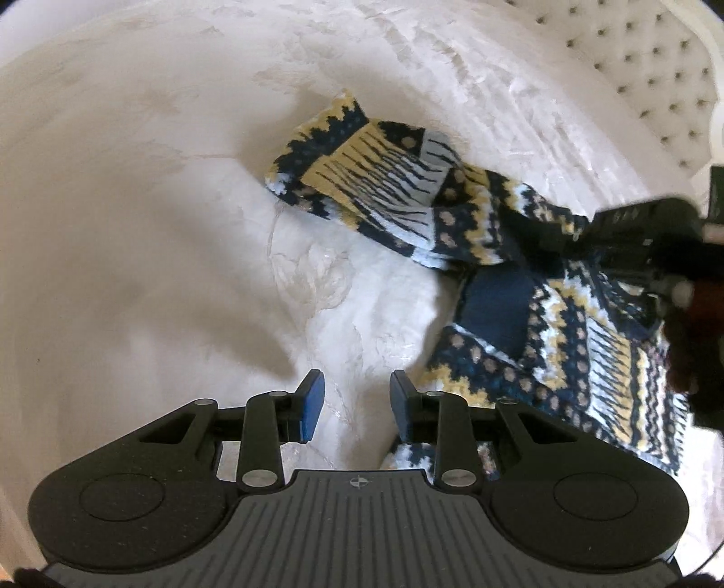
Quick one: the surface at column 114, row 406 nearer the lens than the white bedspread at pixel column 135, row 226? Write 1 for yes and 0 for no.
1
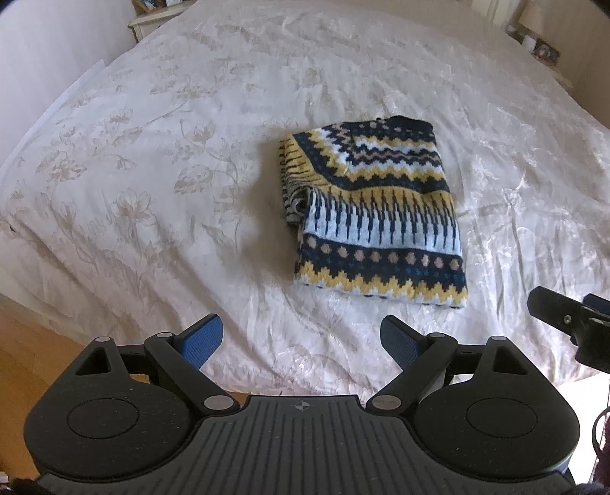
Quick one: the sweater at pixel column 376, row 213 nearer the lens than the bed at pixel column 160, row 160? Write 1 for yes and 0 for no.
1
